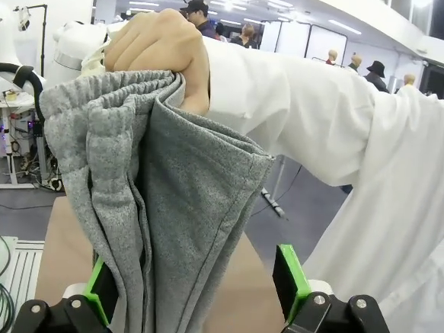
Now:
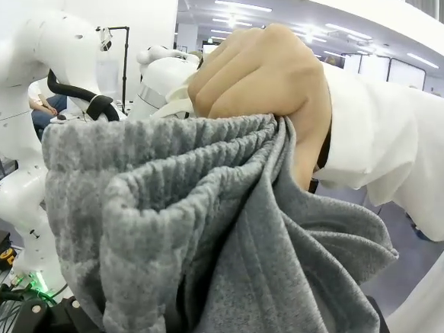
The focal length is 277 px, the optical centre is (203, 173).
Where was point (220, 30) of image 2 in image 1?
[139, 1]
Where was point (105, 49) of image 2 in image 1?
[23, 28]
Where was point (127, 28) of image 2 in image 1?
[45, 6]
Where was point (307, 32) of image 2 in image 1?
[226, 0]
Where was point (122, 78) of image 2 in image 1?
[40, 57]
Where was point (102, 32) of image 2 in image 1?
[21, 12]
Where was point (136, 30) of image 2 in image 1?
[54, 7]
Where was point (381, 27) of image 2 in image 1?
out of view
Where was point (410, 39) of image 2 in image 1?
[331, 6]
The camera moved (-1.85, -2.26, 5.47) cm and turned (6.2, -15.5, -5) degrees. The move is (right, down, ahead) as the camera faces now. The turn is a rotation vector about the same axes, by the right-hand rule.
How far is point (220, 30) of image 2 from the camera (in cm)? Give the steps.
In image 1: (139, 1)
Lens distortion: too large to triangulate
Depth by eye ≈ 669.8 cm
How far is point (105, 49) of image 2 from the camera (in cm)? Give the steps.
In image 1: (23, 28)
Lens distortion: too large to triangulate
Depth by eye ≈ 218.1 cm
